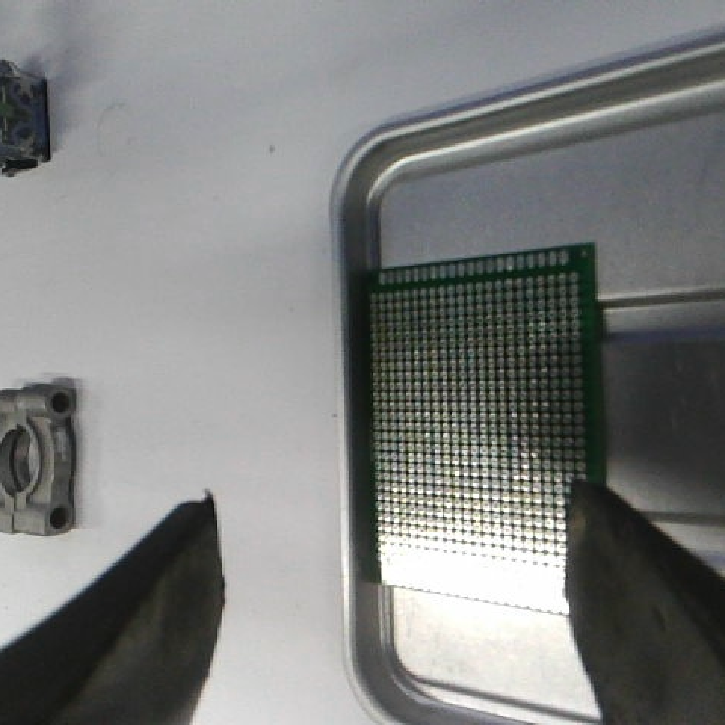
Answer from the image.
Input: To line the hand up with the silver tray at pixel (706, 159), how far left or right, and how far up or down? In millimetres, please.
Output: right: 61 and up: 53
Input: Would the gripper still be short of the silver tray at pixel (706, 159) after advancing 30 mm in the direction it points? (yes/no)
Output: Yes
